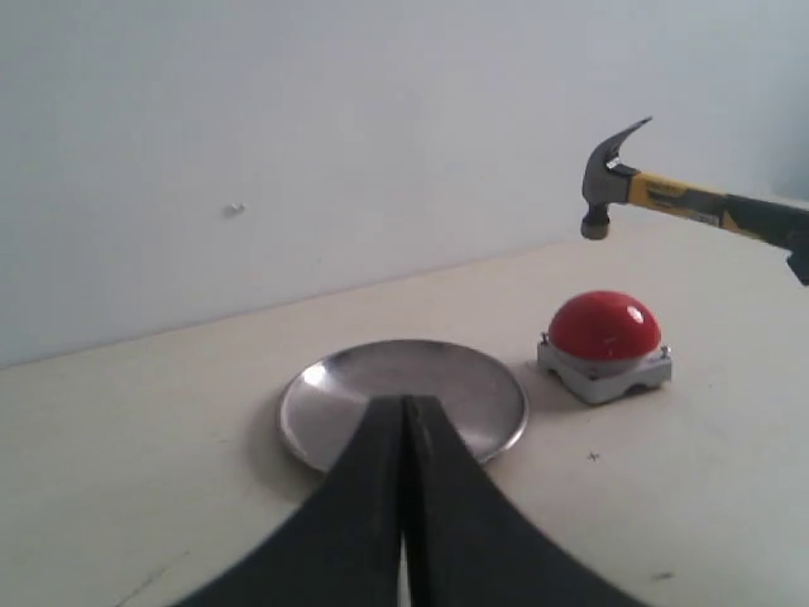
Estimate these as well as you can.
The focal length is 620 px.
Considering the location of the silver plate @ column 324, row 404, what displacement along the camera's left/right, up/down and forward/back would the red button @ column 602, row 325 need to reach it? In centimeters, please. Count right and up and forward as positive.
Answer:
-23.3, -6.8, +0.9
Does the red button have a width smaller than 4.6 cm? Reply YES or NO.
Answer:
NO
